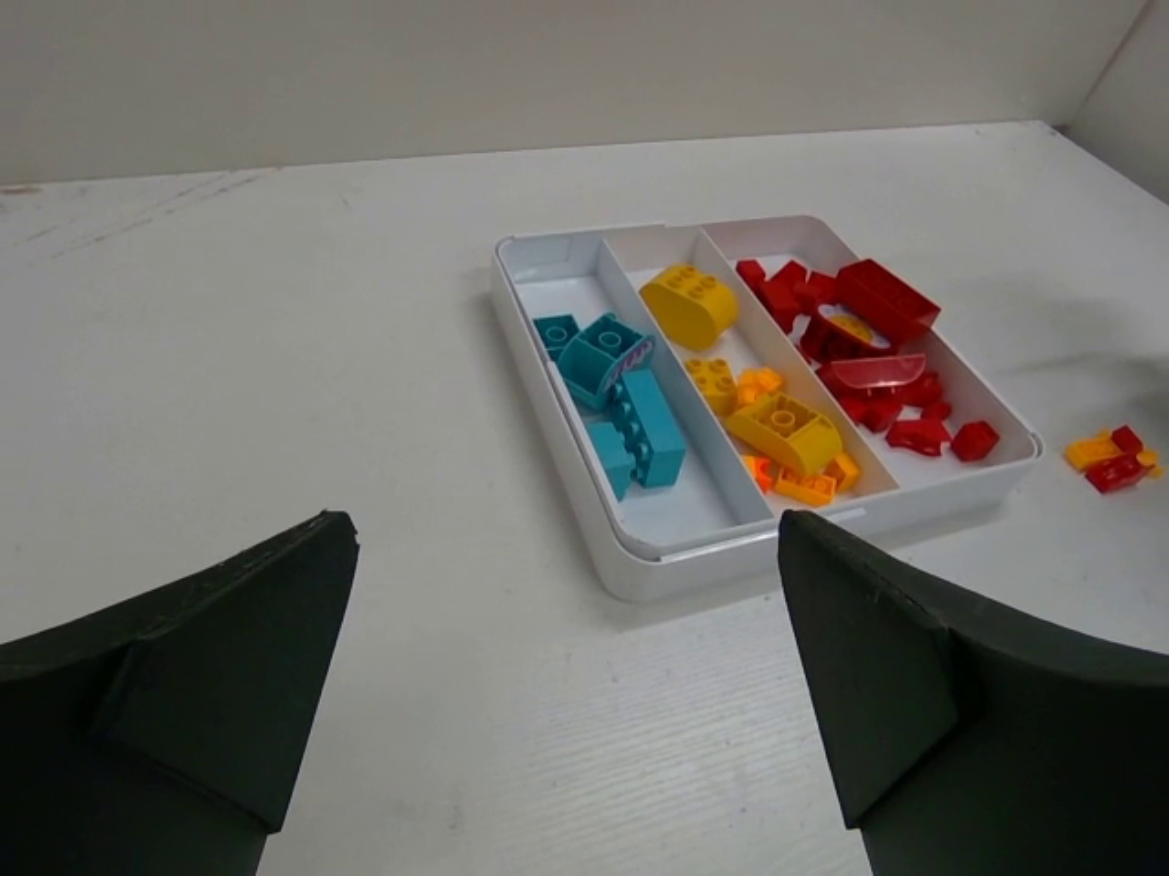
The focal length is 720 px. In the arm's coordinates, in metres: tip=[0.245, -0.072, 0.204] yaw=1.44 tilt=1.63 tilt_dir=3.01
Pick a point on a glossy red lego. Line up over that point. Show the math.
Glossy red lego: at (879, 296)
Going straight down, the gripper lands at: (527, 808)
Error right in the picture ≈ 0.212 m
Error up in the picture ≈ 0.296 m
Picture right, in the arm's axes = (cos(yaw), sin(yaw)) = (cos(1.44), sin(1.44)) = (0.130, 0.991)
Picture up, in the arm's axes = (-sin(yaw), cos(yaw)) = (-0.991, 0.130)
Move = error right × picture right + error up × picture up = 0.212 × (0.130, 0.991) + 0.296 × (-0.991, 0.130) = (-0.266, 0.249) m
Goal = tip + move = (0.245, -0.072) + (-0.266, 0.249) = (-0.021, 0.177) m
Distance to move = √((-0.266)² + 0.249²) = 0.364 m
Already lined up (within 0.02 m)? 0.364 ≥ 0.02, so no
